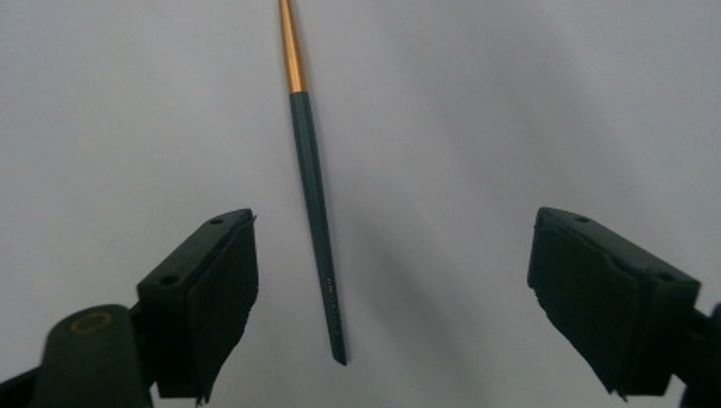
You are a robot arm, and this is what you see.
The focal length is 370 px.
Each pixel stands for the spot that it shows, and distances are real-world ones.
**Question:** Between the point at 510,130 and the point at 363,213, what's the distance?
**Answer:** 65 millimetres

**Question:** Based on this photo, what's the distance between the point at 327,157 and the point at 602,233?
**Answer:** 94 millimetres

**Question:** Not the pixel distance, the real one: how far is the point at 500,305 from the point at 716,165?
**Answer:** 98 millimetres

**Question:** Camera-to-point at 716,165 range?
**Answer:** 142 millimetres

**Question:** I'm trying to tell which is farther from the camera, the point at 363,213 or the point at 602,233.
**Answer:** the point at 363,213

**Question:** Camera distance of the point at 510,130?
**Answer:** 141 millimetres

**Question:** distance from camera to the point at 369,381?
**Answer:** 150 millimetres

